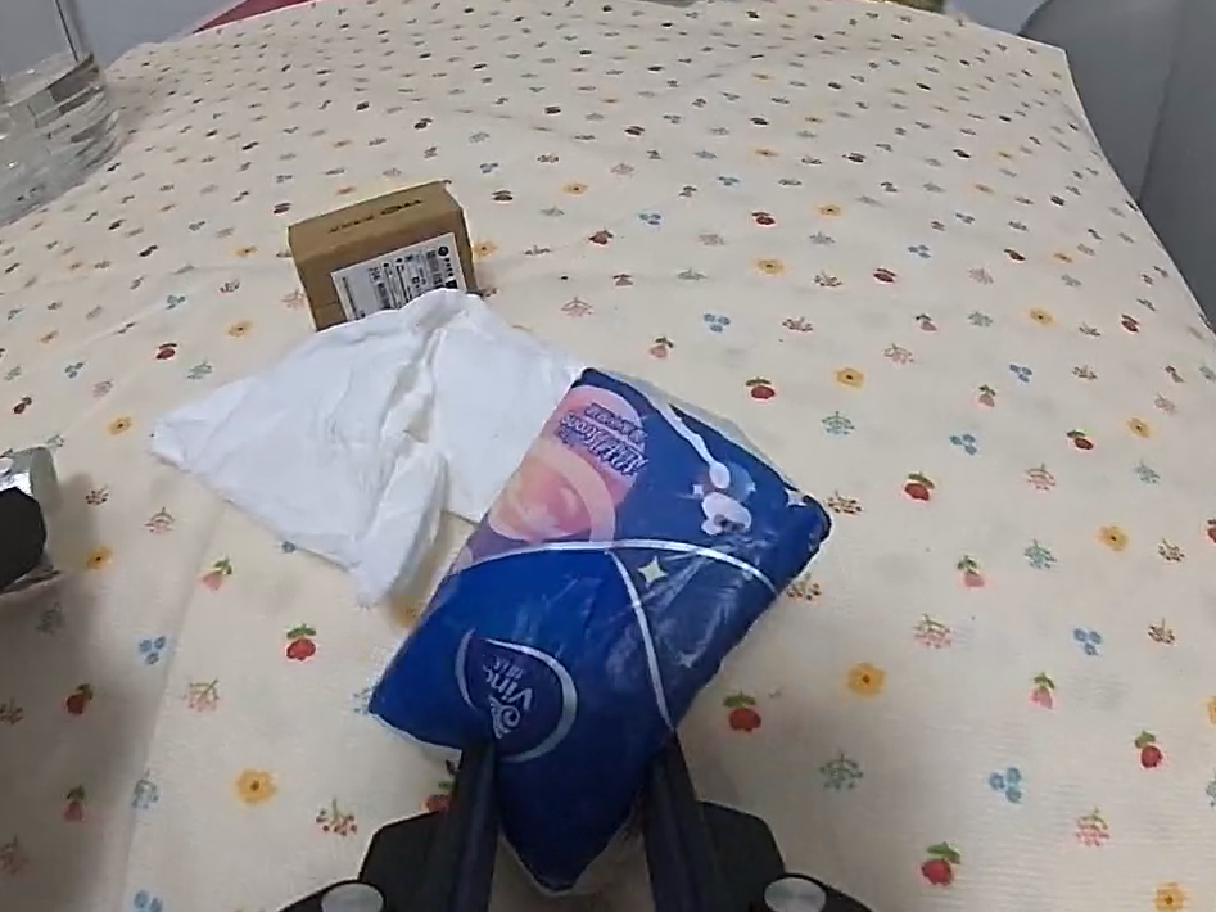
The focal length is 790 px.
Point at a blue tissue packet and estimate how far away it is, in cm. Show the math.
Pixel: (637, 542)
Endpoints: (497, 750), (719, 432)
Span in the image = sqrt((719 - 497)**2 + (750 - 432)**2) = 388 px
Real span ~ 6.0 cm
Depth = focal length * real span / span in the image = 790 * 6.0 / 388 = 12.2 cm
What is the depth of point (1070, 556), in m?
0.155
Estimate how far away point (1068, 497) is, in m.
0.165
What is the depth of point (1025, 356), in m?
0.196
